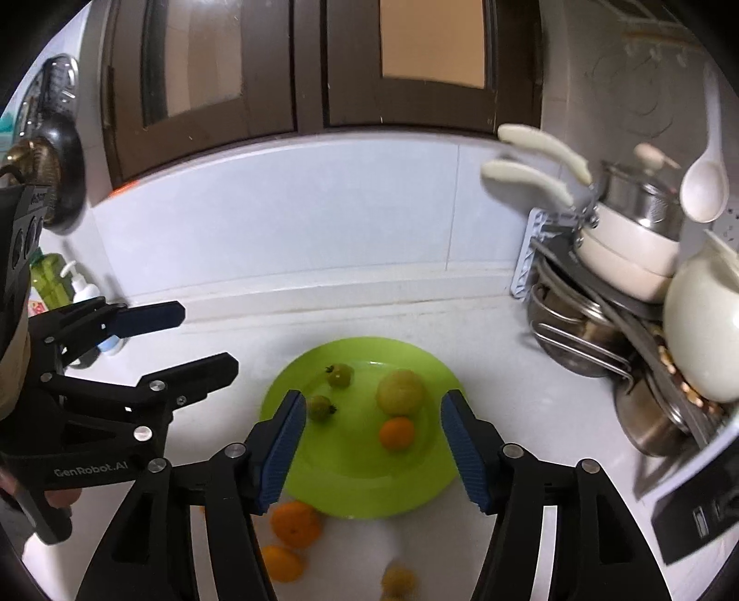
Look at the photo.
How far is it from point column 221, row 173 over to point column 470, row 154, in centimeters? Best guess: 33.1 centimeters.
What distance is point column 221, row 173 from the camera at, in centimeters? The camera is 29.9 centimeters from point column 221, row 173.
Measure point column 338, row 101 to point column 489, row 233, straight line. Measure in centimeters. 29.9 centimeters
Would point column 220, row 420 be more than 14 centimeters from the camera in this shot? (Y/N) Y
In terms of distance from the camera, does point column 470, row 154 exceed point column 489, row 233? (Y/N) N
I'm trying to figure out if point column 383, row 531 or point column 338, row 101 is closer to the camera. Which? Pretty sure it's point column 383, row 531.
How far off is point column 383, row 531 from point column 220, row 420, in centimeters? Estimated: 21.5 centimeters.
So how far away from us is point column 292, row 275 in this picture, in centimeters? 41.1 centimeters.
